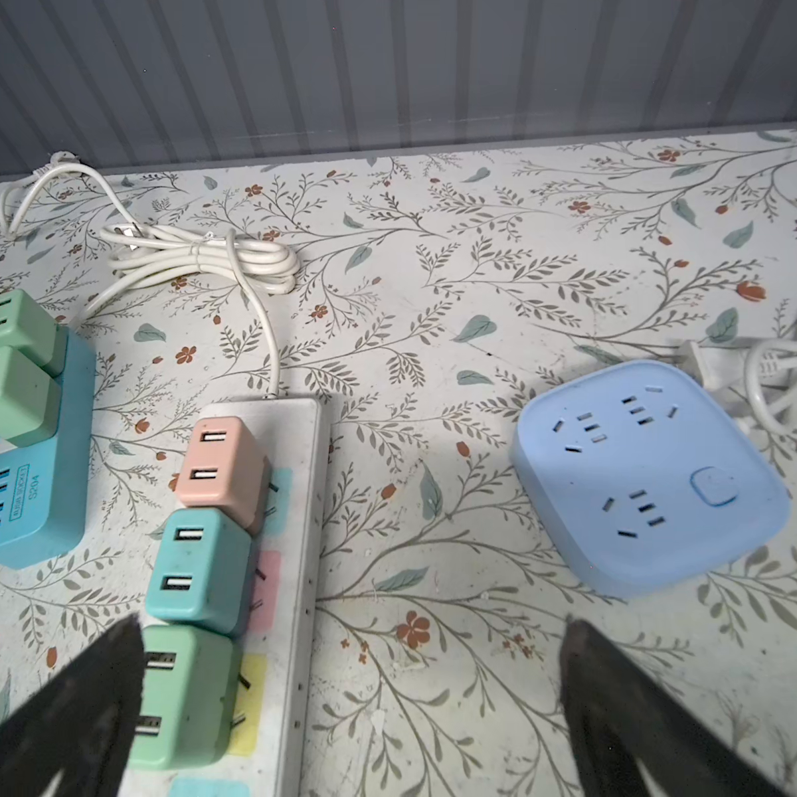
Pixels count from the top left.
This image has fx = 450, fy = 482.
**Question:** Going by the picture, should the teal plug located at (205, 546) be shifted right or left to make it more off-centre?
**Answer:** Left

**Question:** If the camera's view of one object were obstructed by the other after lining them up, which would be doing the obstructing, the white power strip or the green plug located at (19, 325)?
**Answer:** The white power strip

**Question:** With +z pointing forward from the camera, does the green plug located at (19, 325) have the greater z coordinate compared with the white power strip?
**Answer:** Yes

**Question:** Moving a pointer rightward across the image, is the green plug located at (19, 325) reached after the white power strip?
**Answer:** No

**Question:** For a person standing opposite the camera and facing it, which side of the green plug located at (19, 325) is the white power strip on from their point of view, left or right?
**Answer:** Left

**Question:** If the photo is revealed on screen with a downward wipe, which of the teal plug located at (205, 546) or the green plug located at (19, 325) shows up first?
**Answer:** The green plug

